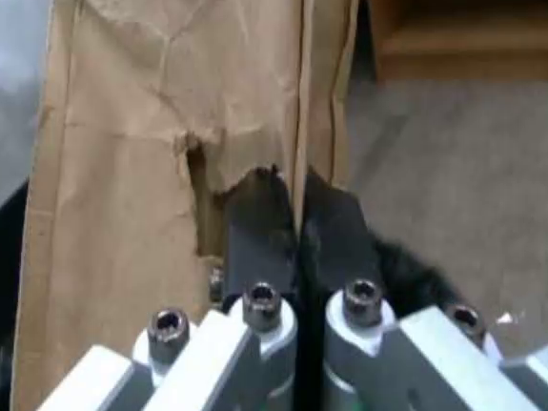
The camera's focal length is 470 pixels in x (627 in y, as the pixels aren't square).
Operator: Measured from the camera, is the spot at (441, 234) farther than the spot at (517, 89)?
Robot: No.
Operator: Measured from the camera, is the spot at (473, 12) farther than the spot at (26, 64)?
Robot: Yes.
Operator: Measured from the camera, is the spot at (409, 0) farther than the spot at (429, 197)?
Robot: Yes.
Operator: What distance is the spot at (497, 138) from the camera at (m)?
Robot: 0.911m.
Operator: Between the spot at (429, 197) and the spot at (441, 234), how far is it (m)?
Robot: 0.084m.
